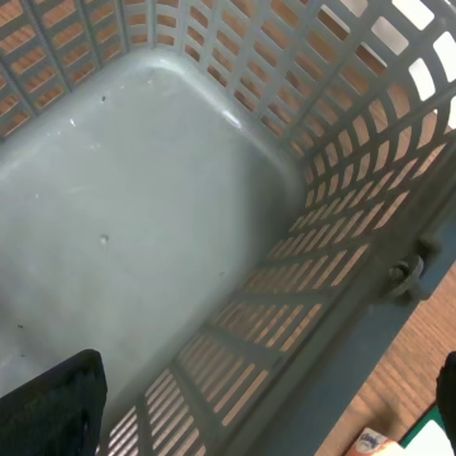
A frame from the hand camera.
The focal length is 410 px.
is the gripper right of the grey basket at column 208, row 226 Yes.
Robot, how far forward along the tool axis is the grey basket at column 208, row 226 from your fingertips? 279 millimetres from the fingertips.
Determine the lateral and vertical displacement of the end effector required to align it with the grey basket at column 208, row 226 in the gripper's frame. Move the gripper 58 millimetres to the left and 96 millimetres down.
